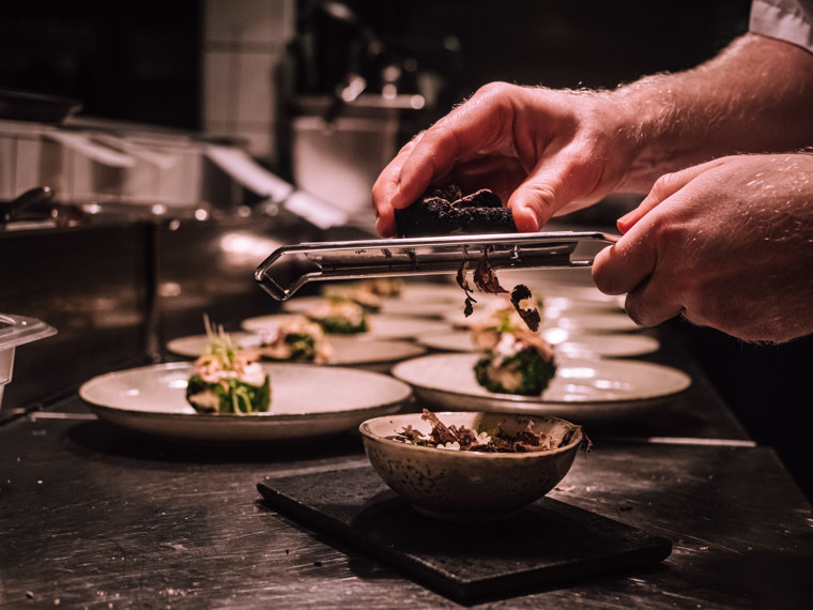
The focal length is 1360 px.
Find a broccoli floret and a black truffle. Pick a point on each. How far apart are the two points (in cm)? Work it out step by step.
Broccoli floret: pixel (228, 396), depth: about 99.9 cm
Black truffle: pixel (454, 214), depth: about 82.5 cm
Gap in the image plane: about 20.1 cm
Depth gap = 99.9 - 82.5 = 17.4 cm
Straight-line distance = sqrt(gap in the image plane^2 + depth gap^2) = sqrt(20.1^2 + 17.4^2) = 26.6 cm
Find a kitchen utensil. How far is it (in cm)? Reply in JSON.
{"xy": [418, 257], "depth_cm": 81.0}
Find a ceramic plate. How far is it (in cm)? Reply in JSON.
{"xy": [288, 407], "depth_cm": 110.0}
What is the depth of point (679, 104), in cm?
110.7
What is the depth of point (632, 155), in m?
1.066
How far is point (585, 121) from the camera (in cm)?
101.4
